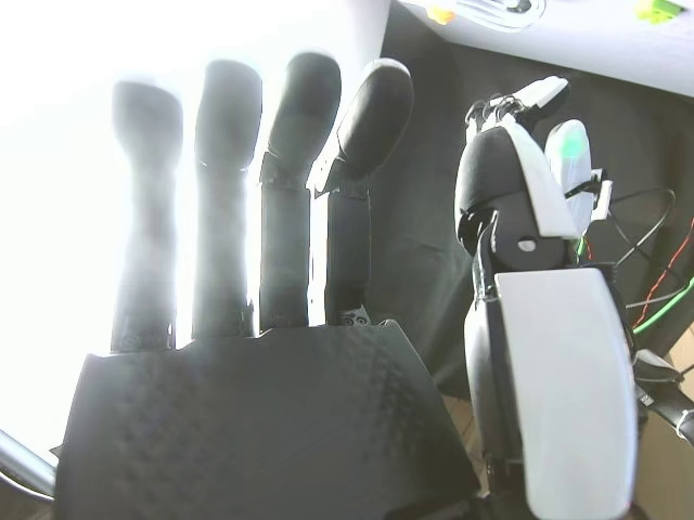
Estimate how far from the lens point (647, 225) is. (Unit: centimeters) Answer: That's 78.0 cm.
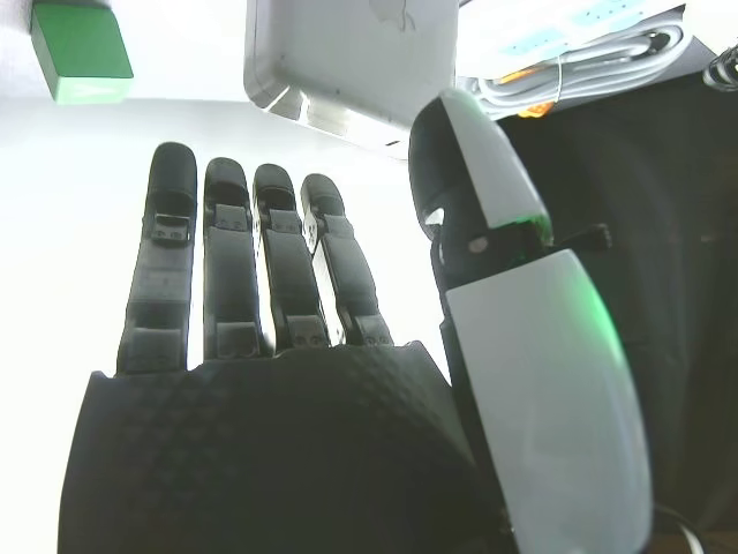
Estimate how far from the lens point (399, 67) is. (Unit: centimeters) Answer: That's 11.9 cm.
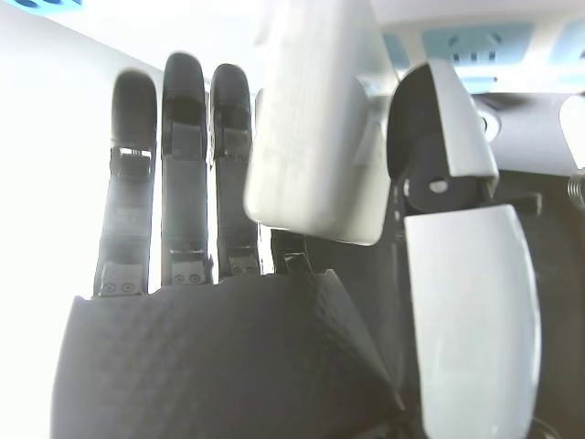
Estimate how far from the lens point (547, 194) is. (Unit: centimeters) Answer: That's 59.0 cm.
